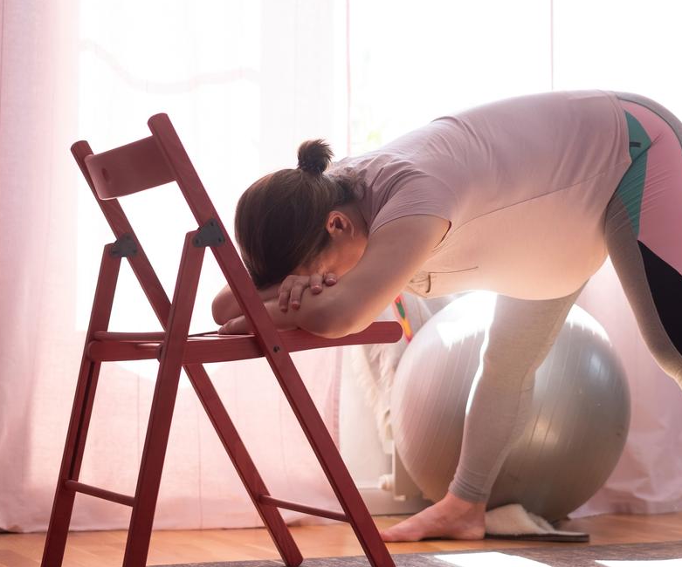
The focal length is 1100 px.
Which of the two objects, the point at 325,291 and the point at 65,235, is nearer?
the point at 325,291

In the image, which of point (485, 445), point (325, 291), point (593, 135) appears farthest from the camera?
point (485, 445)

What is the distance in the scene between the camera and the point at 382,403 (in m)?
3.02

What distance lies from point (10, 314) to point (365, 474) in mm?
1091

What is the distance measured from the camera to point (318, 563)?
83.6 inches

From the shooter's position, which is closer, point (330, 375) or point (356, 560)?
point (356, 560)

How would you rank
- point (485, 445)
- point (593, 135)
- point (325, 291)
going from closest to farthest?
point (325, 291) < point (593, 135) < point (485, 445)

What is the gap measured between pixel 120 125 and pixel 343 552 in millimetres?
1169

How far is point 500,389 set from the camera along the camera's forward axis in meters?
2.45

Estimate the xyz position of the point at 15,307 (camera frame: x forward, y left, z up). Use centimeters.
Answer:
(256, 76, -6)

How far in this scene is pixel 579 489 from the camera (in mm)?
2653

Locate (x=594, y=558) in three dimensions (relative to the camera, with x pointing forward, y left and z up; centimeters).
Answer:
(222, -51, -56)

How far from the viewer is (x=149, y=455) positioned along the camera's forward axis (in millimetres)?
1613

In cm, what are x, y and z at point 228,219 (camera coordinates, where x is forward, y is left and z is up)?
(280, 29, 16)

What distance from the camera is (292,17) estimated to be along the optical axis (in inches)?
114

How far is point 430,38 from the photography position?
10.4ft

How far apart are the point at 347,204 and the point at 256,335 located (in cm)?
27

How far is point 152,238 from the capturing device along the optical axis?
2.73 meters

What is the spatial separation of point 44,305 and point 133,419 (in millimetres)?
345

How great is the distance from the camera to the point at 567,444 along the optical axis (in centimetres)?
258

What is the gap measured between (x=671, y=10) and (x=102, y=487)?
2.24 meters

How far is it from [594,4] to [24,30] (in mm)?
1697
